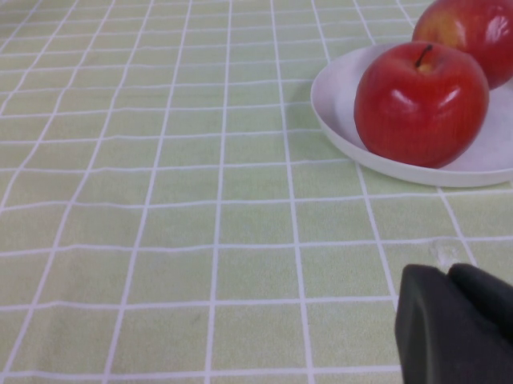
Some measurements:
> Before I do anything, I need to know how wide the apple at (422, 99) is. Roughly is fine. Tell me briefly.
roughly 3 in
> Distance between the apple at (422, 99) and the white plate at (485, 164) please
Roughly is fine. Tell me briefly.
Estimated: 3 in.
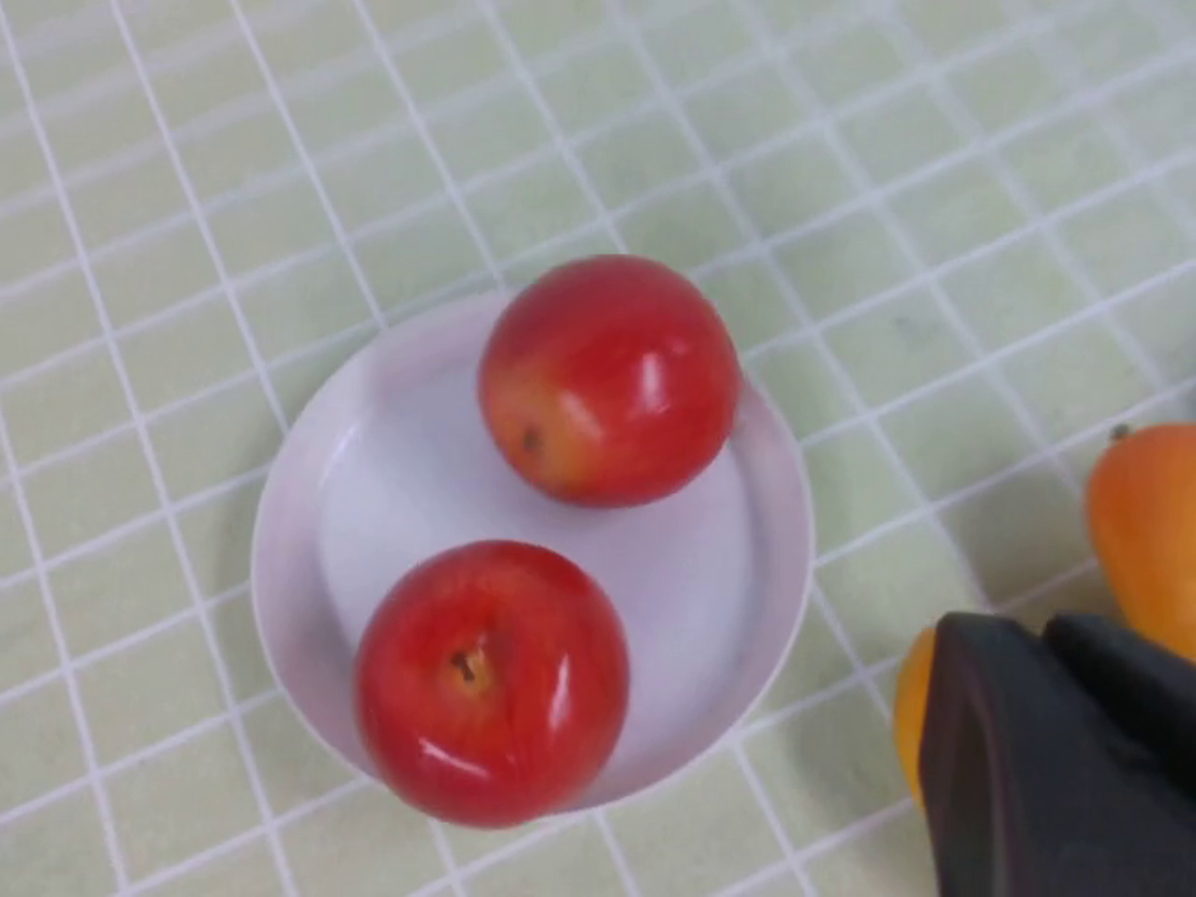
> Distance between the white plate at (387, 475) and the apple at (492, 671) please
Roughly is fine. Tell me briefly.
Estimated: 5 in.
